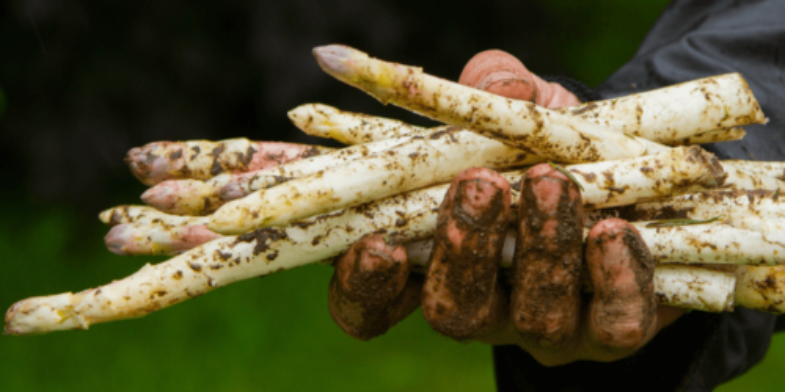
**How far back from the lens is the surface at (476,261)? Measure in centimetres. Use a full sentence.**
The z-distance from the camera to the surface at (476,261) is 15.3 cm.

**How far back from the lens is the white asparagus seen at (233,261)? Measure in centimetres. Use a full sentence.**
The z-distance from the camera to the white asparagus seen at (233,261) is 16.6 cm.

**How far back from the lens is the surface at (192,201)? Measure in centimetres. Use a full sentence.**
The z-distance from the camera to the surface at (192,201) is 17.9 cm.

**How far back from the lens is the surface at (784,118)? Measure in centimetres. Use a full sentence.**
The z-distance from the camera to the surface at (784,118) is 24.4 cm.

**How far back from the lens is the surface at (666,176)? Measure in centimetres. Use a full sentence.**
The z-distance from the camera to the surface at (666,176) is 15.3 cm.

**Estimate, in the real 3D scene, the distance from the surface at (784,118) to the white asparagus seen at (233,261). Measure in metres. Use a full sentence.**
A straight line from the surface at (784,118) to the white asparagus seen at (233,261) would be 0.231 m long.

